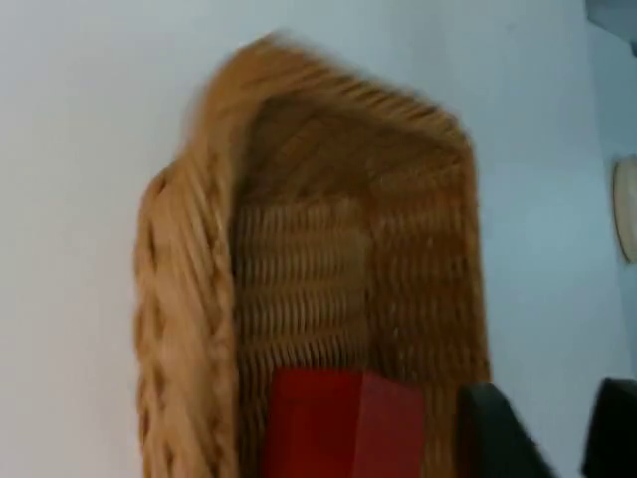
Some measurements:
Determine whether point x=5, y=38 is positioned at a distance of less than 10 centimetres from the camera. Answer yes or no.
No

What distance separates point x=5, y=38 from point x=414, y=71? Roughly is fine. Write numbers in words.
Twenty-nine centimetres

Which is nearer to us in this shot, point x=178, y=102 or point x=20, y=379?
Point x=20, y=379

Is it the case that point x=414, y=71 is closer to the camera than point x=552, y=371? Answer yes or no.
Yes

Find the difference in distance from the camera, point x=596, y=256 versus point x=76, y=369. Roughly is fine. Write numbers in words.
Fifty-one centimetres

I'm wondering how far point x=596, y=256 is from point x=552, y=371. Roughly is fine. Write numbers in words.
Twenty-one centimetres

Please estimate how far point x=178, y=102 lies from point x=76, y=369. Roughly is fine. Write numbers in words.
Eleven centimetres

